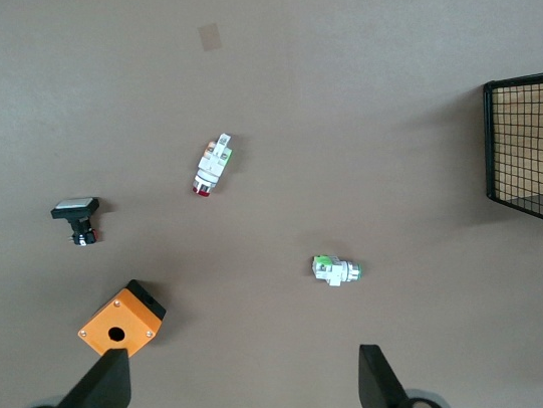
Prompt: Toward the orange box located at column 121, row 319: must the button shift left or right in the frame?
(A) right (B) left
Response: B

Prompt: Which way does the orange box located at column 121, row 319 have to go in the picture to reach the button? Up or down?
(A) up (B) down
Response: A

